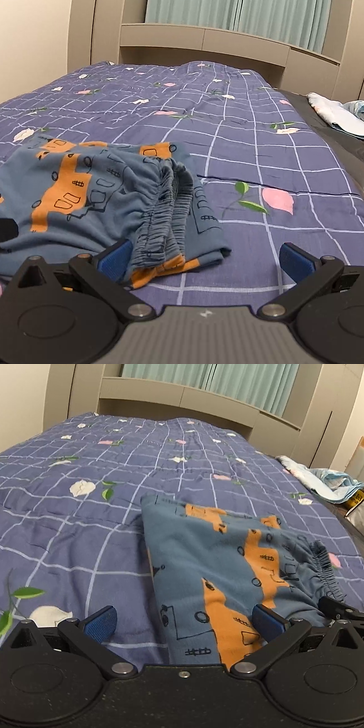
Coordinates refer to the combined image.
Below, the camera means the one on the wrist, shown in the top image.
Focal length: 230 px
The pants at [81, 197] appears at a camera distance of 17.7 centimeters.
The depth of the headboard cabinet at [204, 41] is 149.3 centimeters.
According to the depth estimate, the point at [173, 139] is 31.8 centimeters from the camera.
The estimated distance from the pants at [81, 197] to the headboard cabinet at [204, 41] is 172.1 centimeters.
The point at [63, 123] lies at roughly 39.6 centimeters from the camera.
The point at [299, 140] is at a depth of 35.5 centimeters.
